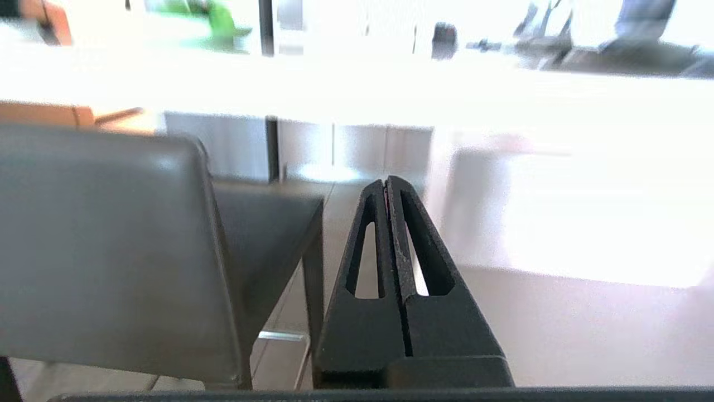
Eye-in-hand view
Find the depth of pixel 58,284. 324 mm
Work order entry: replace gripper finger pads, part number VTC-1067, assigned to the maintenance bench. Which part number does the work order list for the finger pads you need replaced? The work order lists part number VTC-1067.
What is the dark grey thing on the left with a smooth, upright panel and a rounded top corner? A chair
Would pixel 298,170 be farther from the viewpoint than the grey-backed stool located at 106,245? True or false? True
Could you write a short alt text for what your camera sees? Black gripper near a chair in a bright room
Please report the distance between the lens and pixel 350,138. 2163 mm
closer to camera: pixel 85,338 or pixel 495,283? Pixel 85,338
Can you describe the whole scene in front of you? My closed black gripper fingers point into a bright indoor room, with a dark grey chair on the left. Beyond them is a long white surface with blurry objects on it, and the light is so strong that much of the right side is washed out. The floor below looks pale.
